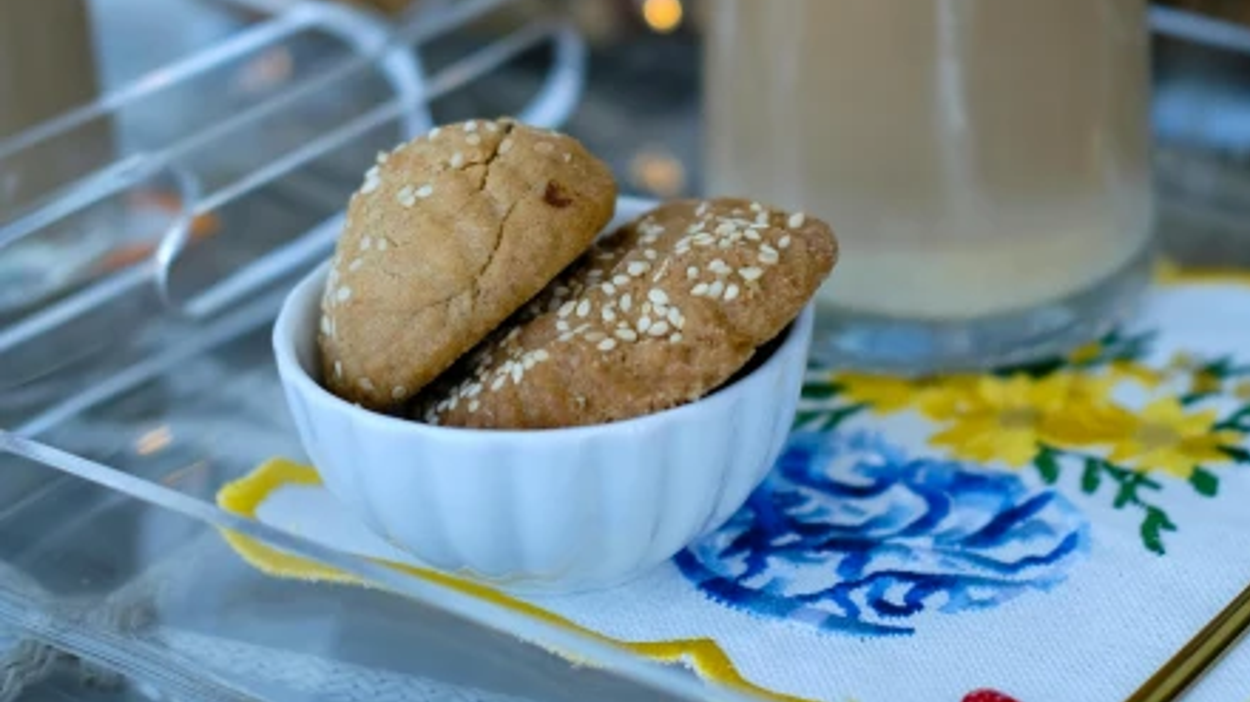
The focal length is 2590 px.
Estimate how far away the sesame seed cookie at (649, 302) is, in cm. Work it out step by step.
Endpoints: (415, 417), (836, 244)
True size ≈ 7.6 cm
Size in pixels = √((836 − 415)² + (417 − 244)²) = 455 px
Distance from the camera = focal length × true size ÷ size in pixels = 2590 × 7.6 ÷ 455 = 43.3 cm
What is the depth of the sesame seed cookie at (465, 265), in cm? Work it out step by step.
Endpoints: (323, 381), (589, 152)
True size ≈ 6.0 cm
Size in pixels = √((589 − 323)² + (381 − 152)²) = 351 px
Distance from the camera = focal length × true size ÷ size in pixels = 2590 × 6.0 ÷ 351 = 44.3 cm
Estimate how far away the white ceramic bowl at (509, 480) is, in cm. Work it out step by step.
Endpoints: (275, 362), (798, 406)
True size ≈ 8.8 cm
Size in pixels = √((798 − 275)² + (406 − 362)²) = 525 px
Distance from the camera = focal length × true size ÷ size in pixels = 2590 × 8.8 ÷ 525 = 43.4 cm
